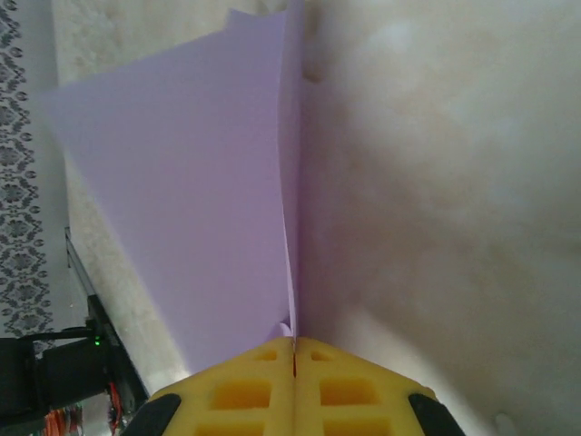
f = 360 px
**Question:** Is distance camera to the spot at 257,38 smaller than 200 millimetres? Write 1 for yes and 0 for no.
**Answer:** 1

**Question:** Compute the depth of the spot at 445,254 in camera coordinates. Reply in plain English.
**Answer:** Approximately 87 millimetres.

**Question:** What depth would a depth sensor at the camera report for the spot at 280,78? Reply in plain English.
**Answer:** Approximately 119 millimetres.

**Question:** Is the spot at 153,359 or the spot at 14,100 the nearer one? Reply in plain English.
**Answer:** That's the spot at 153,359.

**Question:** Looking at this photo, what's the depth of the spot at 526,143? Reply in plain English.
**Answer:** Somewhere near 71 millimetres.

**Question:** What distance separates the spot at 489,372 from the camera? Reply in plain English.
**Answer:** Around 82 millimetres.

**Question:** I'd like to know the distance between the spot at 489,372 and the spot at 526,143. Reply in plain English.
**Answer:** The distance is about 52 millimetres.

**Question:** how far the spot at 14,100 from the spot at 257,38
Reply in plain English.
**Answer:** Straight line: 564 millimetres.

